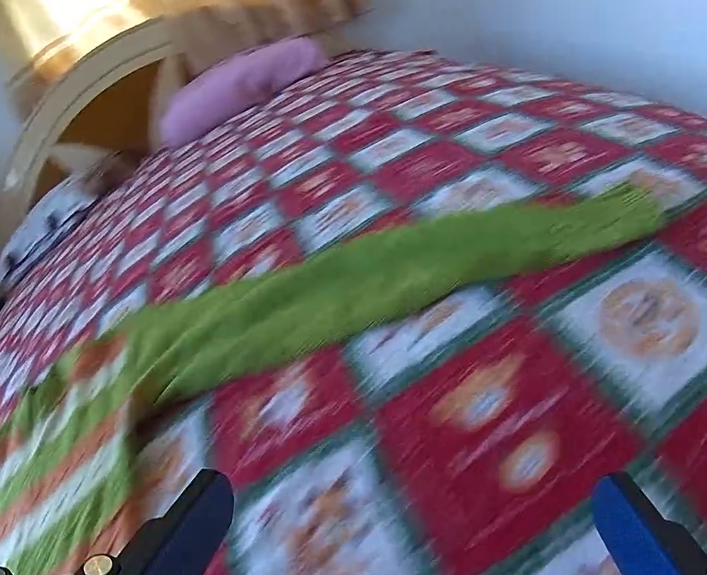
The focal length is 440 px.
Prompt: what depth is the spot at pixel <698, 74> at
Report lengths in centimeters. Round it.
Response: 84 centimeters

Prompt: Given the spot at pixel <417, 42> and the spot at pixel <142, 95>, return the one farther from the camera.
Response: The spot at pixel <417, 42>

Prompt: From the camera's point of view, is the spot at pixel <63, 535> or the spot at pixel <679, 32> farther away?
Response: The spot at pixel <679, 32>

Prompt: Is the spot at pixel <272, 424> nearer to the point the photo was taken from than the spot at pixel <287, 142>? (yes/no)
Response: Yes

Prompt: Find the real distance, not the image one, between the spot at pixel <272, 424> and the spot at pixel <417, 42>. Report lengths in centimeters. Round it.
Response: 197 centimeters

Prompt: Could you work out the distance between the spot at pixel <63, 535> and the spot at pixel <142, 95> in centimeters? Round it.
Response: 171 centimeters

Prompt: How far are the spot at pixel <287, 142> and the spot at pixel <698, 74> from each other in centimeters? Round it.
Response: 114 centimeters

